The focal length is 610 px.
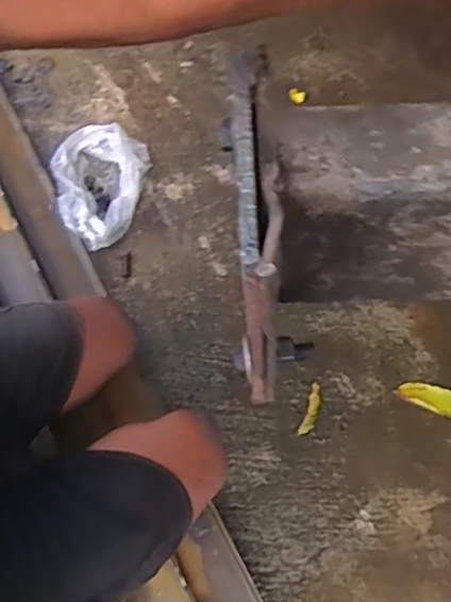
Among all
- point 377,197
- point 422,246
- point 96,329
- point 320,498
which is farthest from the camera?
point 320,498

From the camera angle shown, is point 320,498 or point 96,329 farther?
point 320,498

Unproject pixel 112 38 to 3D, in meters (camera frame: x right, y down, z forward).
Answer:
(-0.041, -0.095, 0.217)

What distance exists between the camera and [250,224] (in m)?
0.232

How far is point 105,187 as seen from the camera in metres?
1.014

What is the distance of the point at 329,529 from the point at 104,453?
0.370 metres

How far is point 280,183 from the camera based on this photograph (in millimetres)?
243

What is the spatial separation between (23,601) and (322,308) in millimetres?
610

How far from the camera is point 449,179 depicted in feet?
0.798

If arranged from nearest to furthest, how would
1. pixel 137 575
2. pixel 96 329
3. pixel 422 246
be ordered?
1. pixel 422 246
2. pixel 137 575
3. pixel 96 329

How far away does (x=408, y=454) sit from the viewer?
2.980 ft

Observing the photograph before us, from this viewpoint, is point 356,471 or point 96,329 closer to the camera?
point 96,329

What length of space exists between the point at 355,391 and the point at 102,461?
1.446ft

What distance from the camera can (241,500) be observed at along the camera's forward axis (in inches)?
33.29

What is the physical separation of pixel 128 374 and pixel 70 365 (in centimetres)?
21.3

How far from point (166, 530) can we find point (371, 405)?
42.1 cm

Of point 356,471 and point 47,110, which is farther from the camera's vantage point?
point 47,110

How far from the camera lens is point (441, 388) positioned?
95.5cm

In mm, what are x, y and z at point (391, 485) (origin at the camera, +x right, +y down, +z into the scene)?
(238, 263, 886)

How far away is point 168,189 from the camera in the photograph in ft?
3.361

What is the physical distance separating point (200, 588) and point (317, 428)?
0.276 m

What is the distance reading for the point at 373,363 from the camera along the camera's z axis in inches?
37.73

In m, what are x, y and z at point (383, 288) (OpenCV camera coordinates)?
(0.080, -0.006, 0.313)
